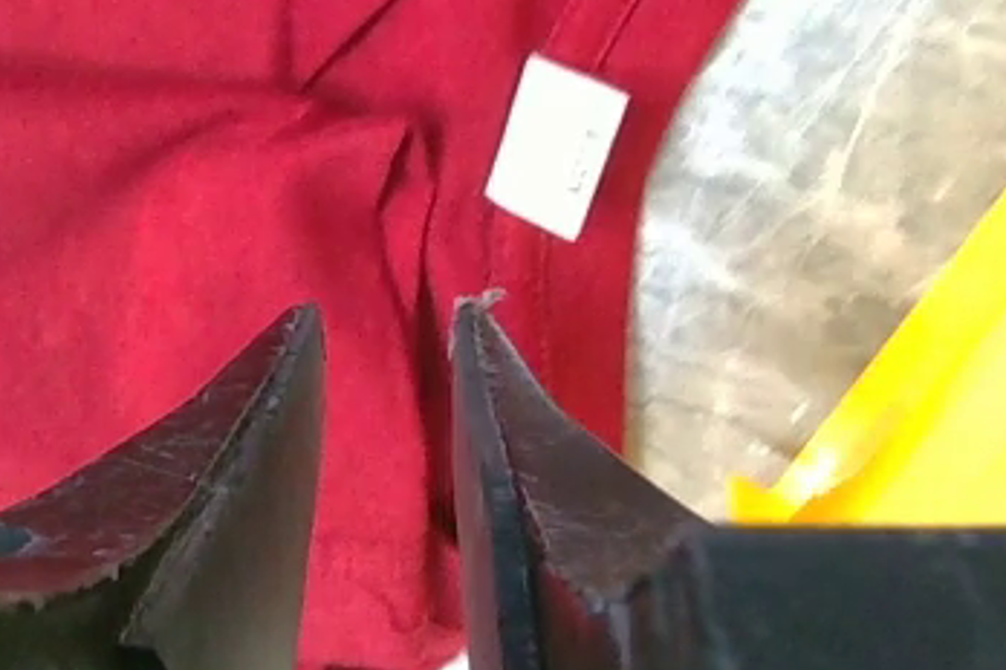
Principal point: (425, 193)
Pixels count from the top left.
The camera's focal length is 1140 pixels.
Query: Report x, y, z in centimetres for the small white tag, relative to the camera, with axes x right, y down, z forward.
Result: (2.4, -1.4, 19.4)
